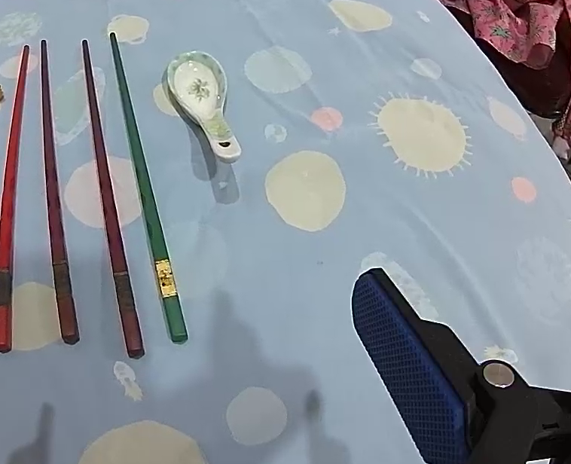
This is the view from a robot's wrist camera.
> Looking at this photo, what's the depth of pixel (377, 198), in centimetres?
Roughly 25.5 centimetres.
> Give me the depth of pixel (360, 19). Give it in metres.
Roughly 0.356 metres.
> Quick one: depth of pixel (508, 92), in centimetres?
Roughly 34.1 centimetres.
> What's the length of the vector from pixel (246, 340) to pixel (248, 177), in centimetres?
Roughly 9.2 centimetres.
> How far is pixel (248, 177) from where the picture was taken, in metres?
Roughly 0.252 metres.
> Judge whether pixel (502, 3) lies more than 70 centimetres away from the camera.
Yep.
